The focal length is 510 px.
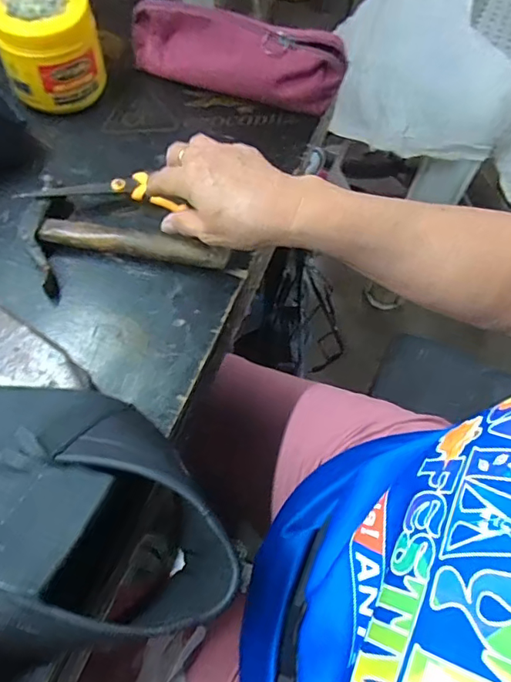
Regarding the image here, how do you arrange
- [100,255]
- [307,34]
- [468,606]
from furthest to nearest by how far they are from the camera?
[307,34]
[100,255]
[468,606]

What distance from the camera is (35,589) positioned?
10.06 inches

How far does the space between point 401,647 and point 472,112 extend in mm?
913

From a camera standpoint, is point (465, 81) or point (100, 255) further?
point (465, 81)

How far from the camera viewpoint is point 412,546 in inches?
9.26

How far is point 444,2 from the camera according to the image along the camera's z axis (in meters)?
0.865

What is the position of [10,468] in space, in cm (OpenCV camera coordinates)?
(-15.5, 8.1, 31.6)

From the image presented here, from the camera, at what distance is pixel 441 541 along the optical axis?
8.85 inches

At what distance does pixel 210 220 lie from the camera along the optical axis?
37.8 cm

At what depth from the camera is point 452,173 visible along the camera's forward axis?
1.008 m

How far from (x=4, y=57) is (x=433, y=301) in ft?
1.504

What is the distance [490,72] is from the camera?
2.841ft

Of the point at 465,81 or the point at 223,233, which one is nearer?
the point at 223,233

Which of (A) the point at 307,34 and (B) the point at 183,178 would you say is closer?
(B) the point at 183,178

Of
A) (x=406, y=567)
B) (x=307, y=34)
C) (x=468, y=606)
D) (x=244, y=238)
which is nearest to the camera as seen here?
(x=468, y=606)

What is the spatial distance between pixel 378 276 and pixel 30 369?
10.79 inches

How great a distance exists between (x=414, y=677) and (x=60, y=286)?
0.381 meters

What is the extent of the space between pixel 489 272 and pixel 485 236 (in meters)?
0.025

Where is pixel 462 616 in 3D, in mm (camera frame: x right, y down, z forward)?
(82, 110, 202)

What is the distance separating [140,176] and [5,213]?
0.428 feet

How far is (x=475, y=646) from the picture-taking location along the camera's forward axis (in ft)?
0.631

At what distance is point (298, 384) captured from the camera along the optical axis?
1.954 ft

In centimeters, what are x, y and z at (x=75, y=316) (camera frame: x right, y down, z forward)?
(-15.2, -2.1, 42.8)
